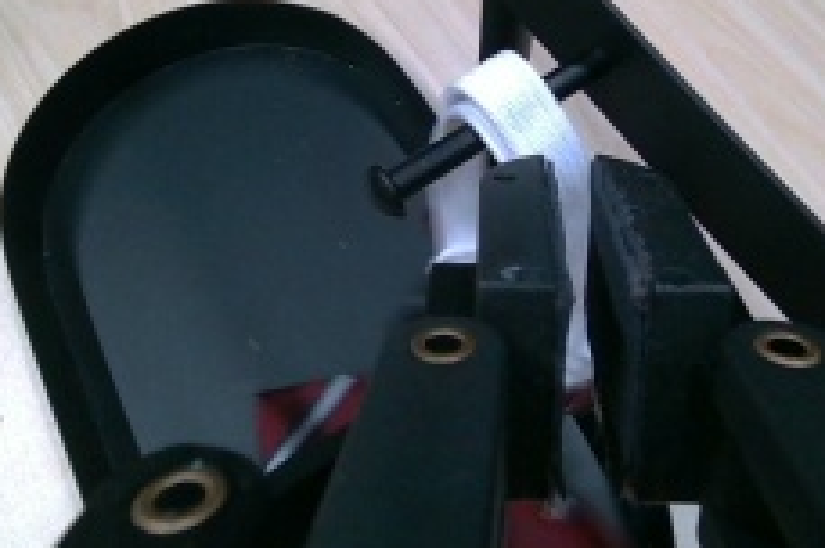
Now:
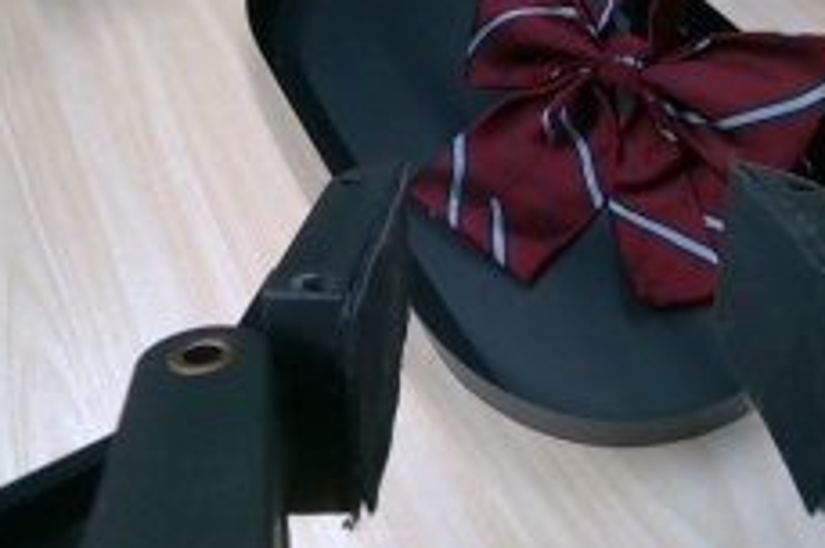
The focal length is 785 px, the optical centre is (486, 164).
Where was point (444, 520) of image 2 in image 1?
out of view
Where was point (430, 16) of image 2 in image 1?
[239, 211]
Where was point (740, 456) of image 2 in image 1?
out of view
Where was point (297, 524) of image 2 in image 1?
out of view
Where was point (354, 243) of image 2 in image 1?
on the gripper
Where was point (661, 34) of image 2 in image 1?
hidden
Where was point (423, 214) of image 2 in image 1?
hidden
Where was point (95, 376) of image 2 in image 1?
out of view
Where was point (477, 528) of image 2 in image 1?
out of view
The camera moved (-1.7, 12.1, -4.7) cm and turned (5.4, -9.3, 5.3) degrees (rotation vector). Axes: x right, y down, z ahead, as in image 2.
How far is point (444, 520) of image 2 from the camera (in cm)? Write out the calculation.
Same point in image 1: out of view, so can't triangulate
Estimated depth ≈ 23.5 cm
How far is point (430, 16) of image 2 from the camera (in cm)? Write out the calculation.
Same point in image 1: (239, 211)
Lens distortion: small
Without the rotation = (239, 211) rotated by (-5.4, 9.3, -5.3) degrees = (380, 299)
Disparity in y = 299 - 16 = 283 px
Pixels from centre = 299 - 164 = 135 px
Depth = (focal length * move down - pixels from centre * move ahead) / disparity = (785 * 12.1 - 135 * (-4.7)) / 283 = (9498.5 - (-634.5)) / 283 = 10133 / 283 = 35.8 cm
